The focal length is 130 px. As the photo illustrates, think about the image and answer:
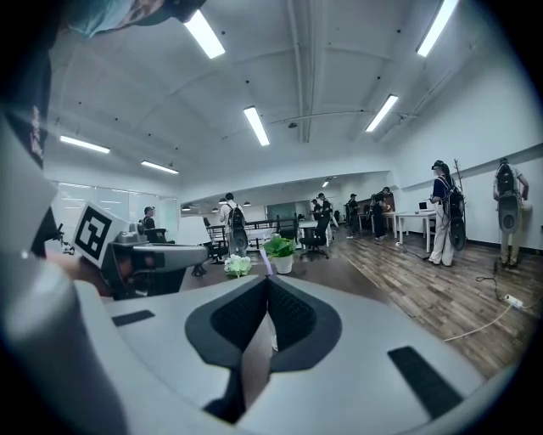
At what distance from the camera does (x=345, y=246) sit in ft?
10.37

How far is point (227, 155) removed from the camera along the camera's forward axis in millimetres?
4213

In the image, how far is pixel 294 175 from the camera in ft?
12.67

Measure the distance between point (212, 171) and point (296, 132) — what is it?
3197 millimetres

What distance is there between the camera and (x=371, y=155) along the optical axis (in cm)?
328.1

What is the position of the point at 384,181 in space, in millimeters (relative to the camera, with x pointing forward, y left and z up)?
(3425, -3801, 1131)

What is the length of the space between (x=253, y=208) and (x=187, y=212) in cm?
308.5

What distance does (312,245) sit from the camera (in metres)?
3.03

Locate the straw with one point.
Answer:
(265, 260)

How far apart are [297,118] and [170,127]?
3277mm

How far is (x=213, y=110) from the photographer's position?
2.35 meters

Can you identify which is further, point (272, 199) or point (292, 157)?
point (272, 199)

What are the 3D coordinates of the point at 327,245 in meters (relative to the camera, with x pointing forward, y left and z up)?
(3.512, -1.634, -0.904)

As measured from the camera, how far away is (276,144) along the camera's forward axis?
3.92 m

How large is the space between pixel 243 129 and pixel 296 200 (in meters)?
2.96

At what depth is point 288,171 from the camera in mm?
3894

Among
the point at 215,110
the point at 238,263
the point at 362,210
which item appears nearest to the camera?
the point at 238,263

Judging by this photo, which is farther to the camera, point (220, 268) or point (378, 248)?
point (378, 248)
